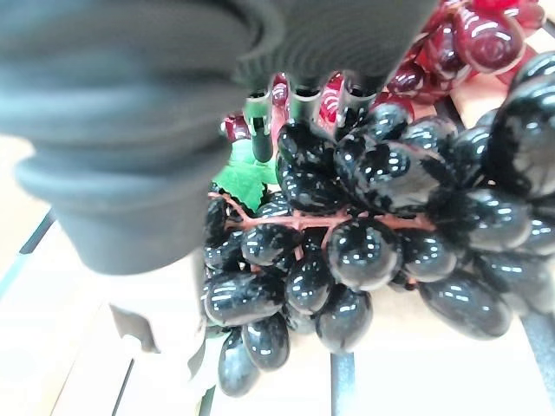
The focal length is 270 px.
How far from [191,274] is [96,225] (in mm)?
22

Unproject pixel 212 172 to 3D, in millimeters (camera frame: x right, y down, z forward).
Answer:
(-10, -9, 53)

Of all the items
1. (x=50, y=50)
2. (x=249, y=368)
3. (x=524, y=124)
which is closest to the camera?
(x=50, y=50)

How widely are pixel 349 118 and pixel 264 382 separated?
0.388ft

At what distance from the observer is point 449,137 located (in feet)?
0.295

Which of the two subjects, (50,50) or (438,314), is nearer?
(50,50)

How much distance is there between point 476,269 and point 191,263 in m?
0.084

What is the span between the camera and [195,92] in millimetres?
43

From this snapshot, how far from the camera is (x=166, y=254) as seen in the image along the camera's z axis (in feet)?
0.182

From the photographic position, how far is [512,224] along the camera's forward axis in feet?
0.226

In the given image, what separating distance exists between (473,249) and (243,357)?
84 millimetres

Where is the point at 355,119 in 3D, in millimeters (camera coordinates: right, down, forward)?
(39, -44, 118)

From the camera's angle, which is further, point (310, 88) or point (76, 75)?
point (310, 88)

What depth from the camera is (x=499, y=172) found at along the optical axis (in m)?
0.074

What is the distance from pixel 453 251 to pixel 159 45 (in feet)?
0.280

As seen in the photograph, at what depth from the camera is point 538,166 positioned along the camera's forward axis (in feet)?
0.218

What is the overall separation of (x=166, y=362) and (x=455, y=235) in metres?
0.085

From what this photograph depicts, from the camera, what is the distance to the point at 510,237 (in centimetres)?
7.0

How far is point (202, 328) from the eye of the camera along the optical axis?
0.071m

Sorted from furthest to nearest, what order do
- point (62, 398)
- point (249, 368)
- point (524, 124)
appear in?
point (62, 398), point (249, 368), point (524, 124)

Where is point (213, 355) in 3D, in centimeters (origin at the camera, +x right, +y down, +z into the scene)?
(-2.0, 5.3, 10.9)

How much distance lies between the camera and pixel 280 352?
0.097m

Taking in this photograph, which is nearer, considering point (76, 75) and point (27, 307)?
point (76, 75)
